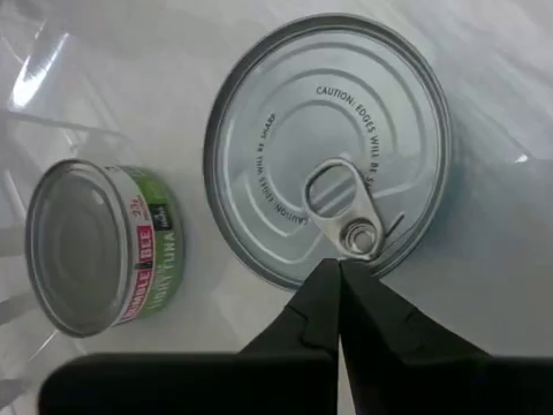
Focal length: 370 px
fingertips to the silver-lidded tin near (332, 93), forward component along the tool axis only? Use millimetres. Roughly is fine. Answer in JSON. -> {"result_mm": 19}
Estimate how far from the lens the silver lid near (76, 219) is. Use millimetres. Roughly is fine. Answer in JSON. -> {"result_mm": 171}
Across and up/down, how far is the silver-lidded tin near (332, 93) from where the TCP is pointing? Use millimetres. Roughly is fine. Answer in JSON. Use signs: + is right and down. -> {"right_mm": -3, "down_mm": -49}
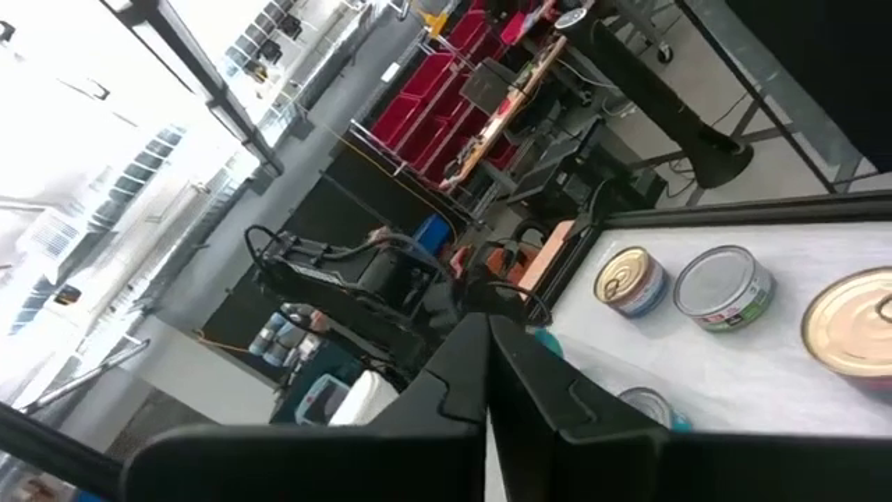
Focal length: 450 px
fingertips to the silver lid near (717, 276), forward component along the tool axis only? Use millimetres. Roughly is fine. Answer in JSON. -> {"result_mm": 317}
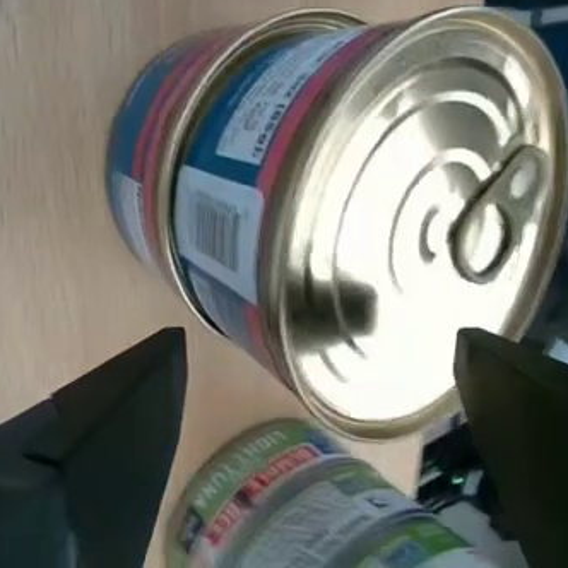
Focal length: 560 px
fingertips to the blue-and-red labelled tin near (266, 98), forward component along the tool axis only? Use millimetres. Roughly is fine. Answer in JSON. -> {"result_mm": 11}
